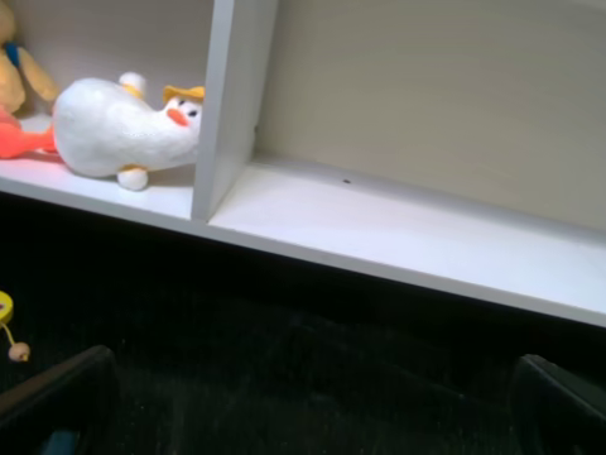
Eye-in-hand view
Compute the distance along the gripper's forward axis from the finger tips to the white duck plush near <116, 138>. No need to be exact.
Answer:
23cm from the fingertips.
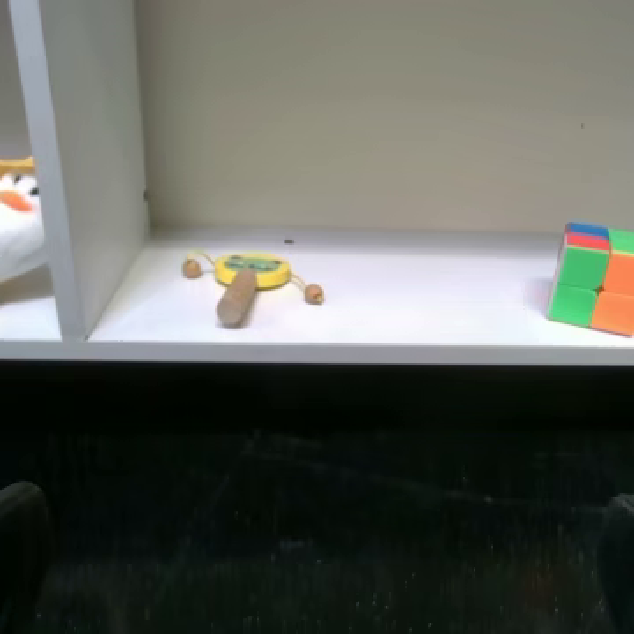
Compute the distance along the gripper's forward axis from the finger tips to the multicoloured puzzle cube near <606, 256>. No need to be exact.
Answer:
24cm from the fingertips.
